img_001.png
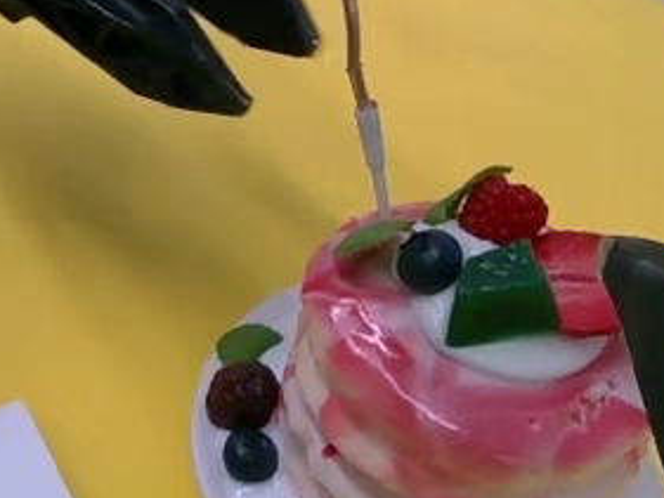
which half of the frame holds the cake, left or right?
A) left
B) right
B

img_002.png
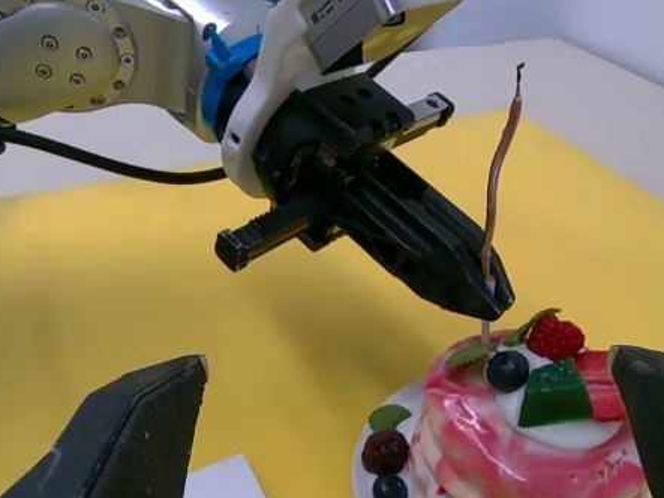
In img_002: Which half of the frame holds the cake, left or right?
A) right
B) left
A

